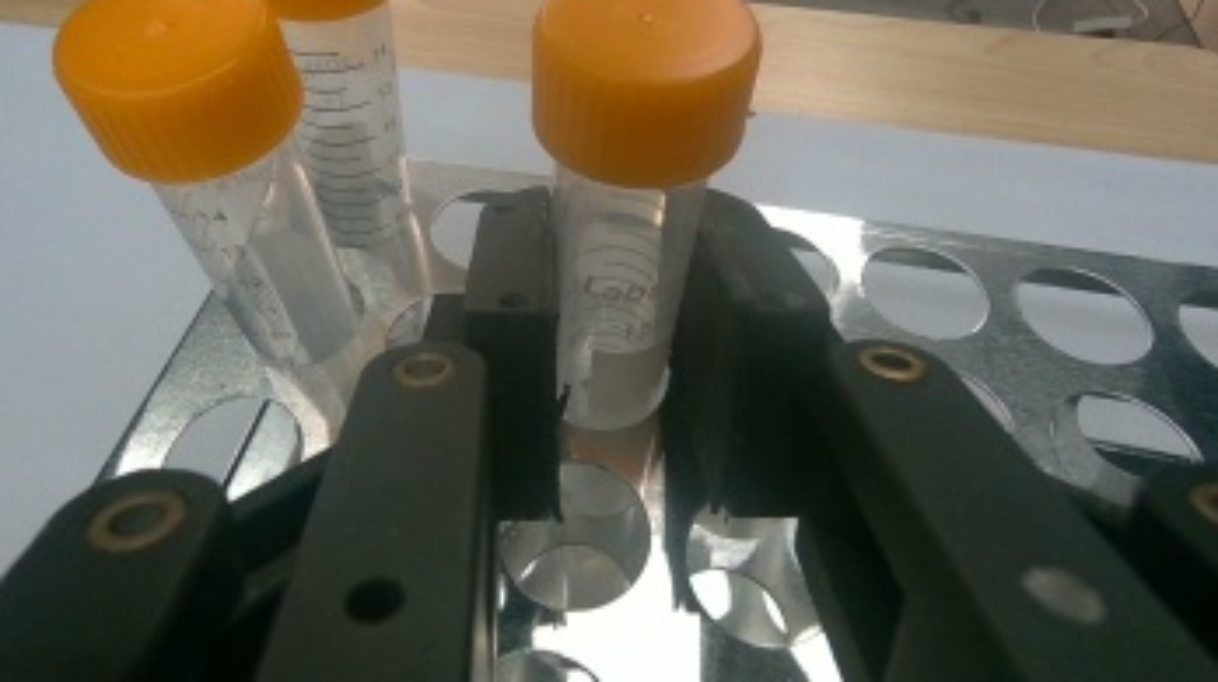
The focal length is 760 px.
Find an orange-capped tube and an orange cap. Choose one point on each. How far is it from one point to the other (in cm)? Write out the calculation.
Orange-capped tube: pixel (645, 33), depth ≈ 5.9 cm
Orange cap: pixel (176, 75), depth ≈ 6.9 cm
Gap across the image ≈ 4.2 cm
Depth gap = 6.9 - 5.9 = 1.0 cm
Total distance = sqrt(gap across the image^2 + depth gap^2) = sqrt(4.2^2 + 1.0^2) = 4.3 cm
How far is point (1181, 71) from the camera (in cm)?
30.7
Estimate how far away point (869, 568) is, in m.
0.070
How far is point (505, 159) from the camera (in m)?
0.244
